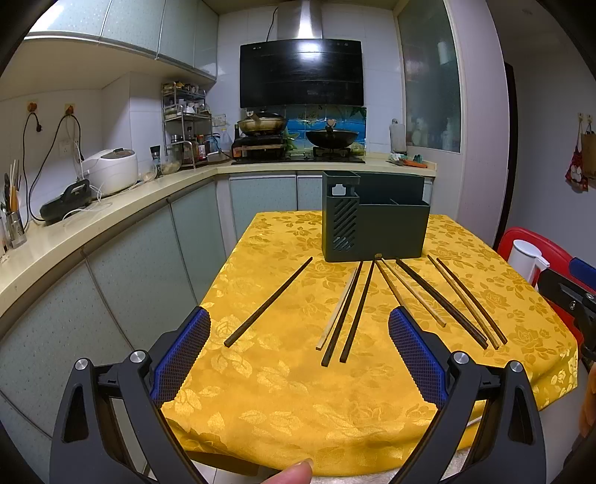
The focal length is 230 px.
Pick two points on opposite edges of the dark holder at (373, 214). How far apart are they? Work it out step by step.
True size ~ 15.8 cm
Edge pixels: (375, 256), (376, 173)
Apparent size = sqrt((376 - 375)**2 + (256 - 173)**2) = 83 px
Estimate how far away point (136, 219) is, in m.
0.584
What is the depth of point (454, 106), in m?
0.732
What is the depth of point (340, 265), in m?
0.425
